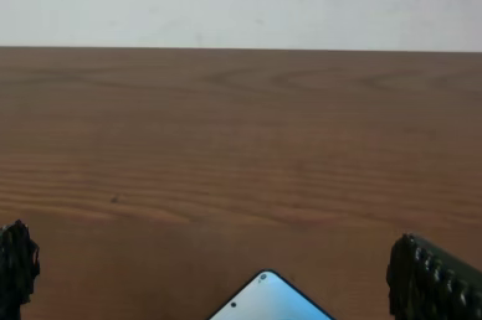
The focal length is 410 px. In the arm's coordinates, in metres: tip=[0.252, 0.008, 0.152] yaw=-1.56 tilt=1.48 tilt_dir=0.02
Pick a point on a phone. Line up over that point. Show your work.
Phone: pixel (267, 311)
Going straight down, the gripper lands: below the picture
Offset right in the picture ≈ 0.033 m
Offset up in the picture ≈ 0.084 m
Picture right, in the arm's axes = (cos(yaw), sin(yaw)) = (cos(-1.56), sin(-1.56)) = (0.011, -1.000)
Picture up, in the arm's axes = (-sin(yaw), cos(yaw)) = (1.000, 0.011)
Move = offset right × picture right + offset up × picture up = 0.033 × (0.011, -1.000) + 0.084 × (1.000, 0.011) = (0.084, -0.032) m
New position = tip + move = (0.252, 0.008) + (0.084, -0.032) = (0.336, -0.024) m
Distance to move = √(0.084² + (-0.032)²) = 0.090 m
Lined up to begin with (within 0.02 m)? 0.090 ≥ 0.02, so no
